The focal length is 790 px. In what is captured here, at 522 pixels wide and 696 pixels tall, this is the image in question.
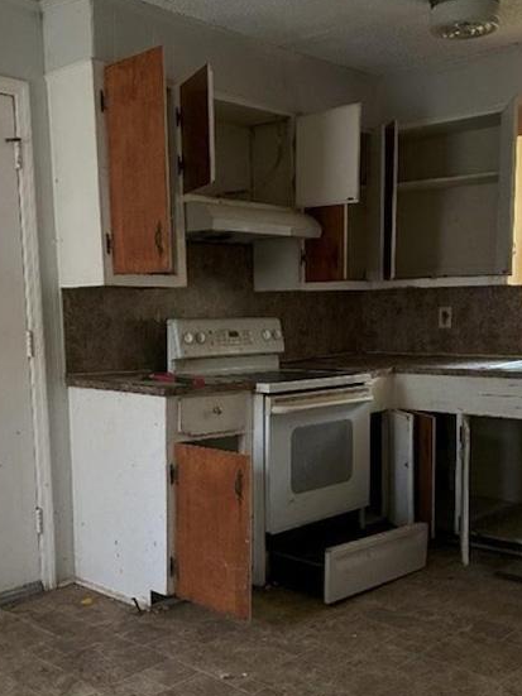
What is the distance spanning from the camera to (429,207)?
167 inches

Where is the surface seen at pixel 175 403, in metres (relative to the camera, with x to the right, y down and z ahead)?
(-0.32, 0.21, 2.89)

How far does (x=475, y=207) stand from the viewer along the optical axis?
409 centimetres

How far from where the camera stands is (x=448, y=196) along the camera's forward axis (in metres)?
4.18

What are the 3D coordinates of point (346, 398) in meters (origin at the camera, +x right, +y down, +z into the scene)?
(0.37, 0.22, 3.38)

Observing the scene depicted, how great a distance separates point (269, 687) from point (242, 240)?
215cm

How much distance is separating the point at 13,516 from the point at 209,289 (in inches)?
54.6

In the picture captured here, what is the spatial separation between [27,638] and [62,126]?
6.41 feet

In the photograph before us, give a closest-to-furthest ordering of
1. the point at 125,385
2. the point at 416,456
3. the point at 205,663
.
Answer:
the point at 205,663 < the point at 125,385 < the point at 416,456

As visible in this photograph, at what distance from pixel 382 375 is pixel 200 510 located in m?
1.26

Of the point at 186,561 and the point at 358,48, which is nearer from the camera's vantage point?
the point at 186,561

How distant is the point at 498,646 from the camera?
263cm

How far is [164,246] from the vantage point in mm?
2856

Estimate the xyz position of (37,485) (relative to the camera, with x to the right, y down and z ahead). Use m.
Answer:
(-0.92, 0.56, 3.17)

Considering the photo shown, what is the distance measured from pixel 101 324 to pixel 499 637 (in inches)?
78.3

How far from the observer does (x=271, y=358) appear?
3824 mm

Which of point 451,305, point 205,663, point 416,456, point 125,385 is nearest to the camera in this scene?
point 205,663

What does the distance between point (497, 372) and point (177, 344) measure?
137cm

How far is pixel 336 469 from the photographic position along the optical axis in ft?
11.1

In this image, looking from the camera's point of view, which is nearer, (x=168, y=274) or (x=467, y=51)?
(x=168, y=274)

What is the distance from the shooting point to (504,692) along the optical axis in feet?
7.53

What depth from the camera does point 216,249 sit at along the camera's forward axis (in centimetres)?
381
